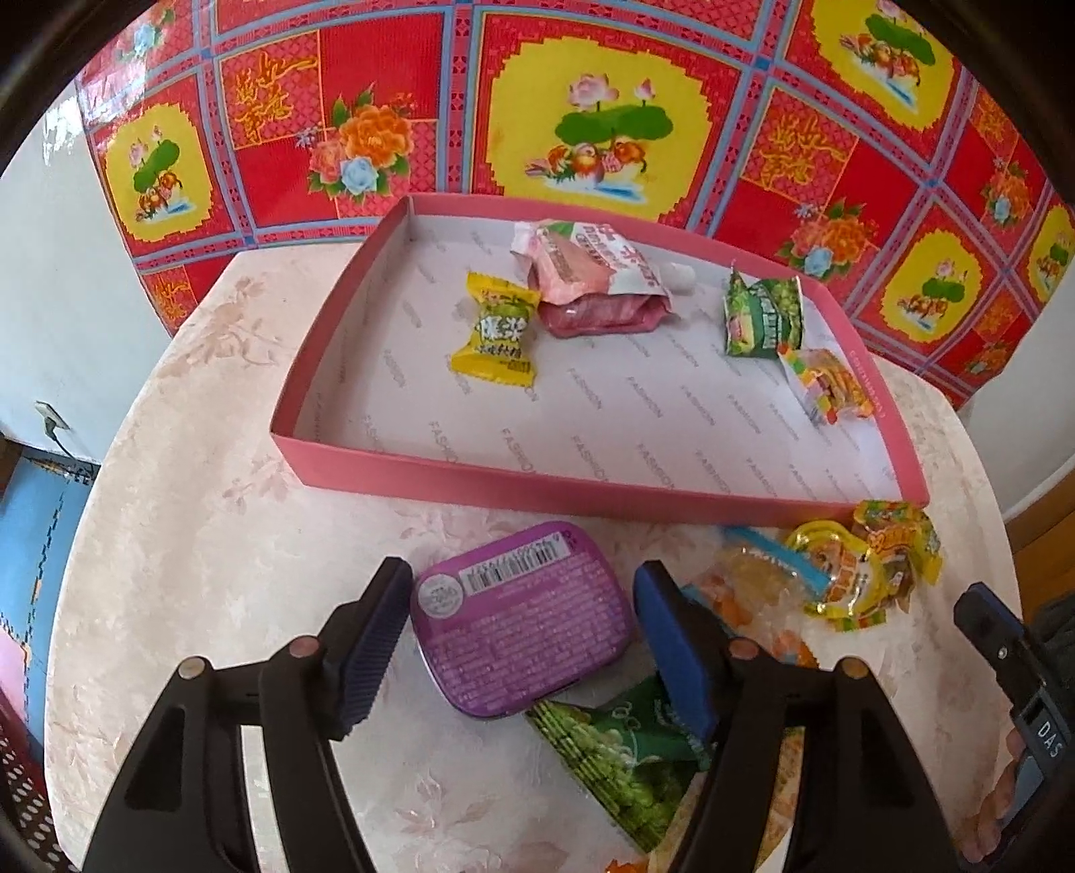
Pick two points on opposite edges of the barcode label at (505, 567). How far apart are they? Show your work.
Physical size ~ 3.2 cm
Endpoints: (463, 584), (566, 543)
Size in the image = sqrt((566 - 463)**2 + (584 - 543)**2) = 111 px
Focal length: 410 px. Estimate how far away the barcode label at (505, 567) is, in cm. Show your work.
Depth = focal length * physical size / size in the image = 410 * 3.2 / 111 = 11.8 cm
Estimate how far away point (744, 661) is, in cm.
6.6
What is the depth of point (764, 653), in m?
0.067
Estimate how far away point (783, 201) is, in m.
0.173
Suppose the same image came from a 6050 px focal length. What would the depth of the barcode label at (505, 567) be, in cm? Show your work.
Depth = focal length * physical size / size in the image = 6050 * 3.2 / 111 = 174.4 cm
